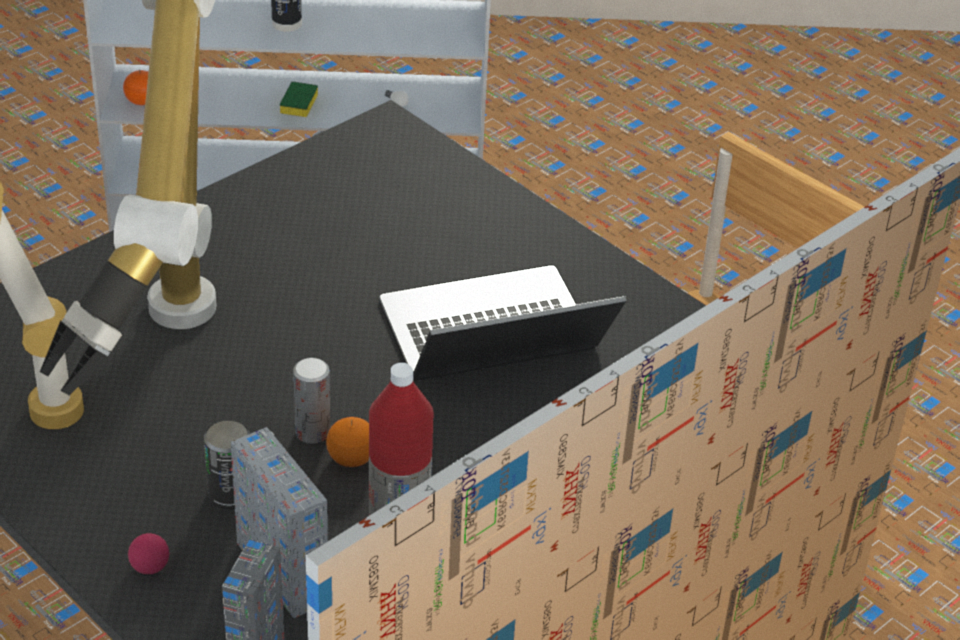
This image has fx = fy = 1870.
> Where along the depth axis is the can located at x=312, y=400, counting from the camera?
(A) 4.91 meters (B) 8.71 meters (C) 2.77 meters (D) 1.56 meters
C
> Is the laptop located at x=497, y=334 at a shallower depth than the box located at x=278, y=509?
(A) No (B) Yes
A
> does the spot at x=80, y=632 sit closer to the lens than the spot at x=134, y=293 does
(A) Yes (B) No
B
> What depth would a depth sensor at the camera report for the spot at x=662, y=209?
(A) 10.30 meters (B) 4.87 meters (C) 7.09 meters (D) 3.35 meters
B
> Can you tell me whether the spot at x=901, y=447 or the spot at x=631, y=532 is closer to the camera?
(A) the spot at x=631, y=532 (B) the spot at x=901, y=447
A
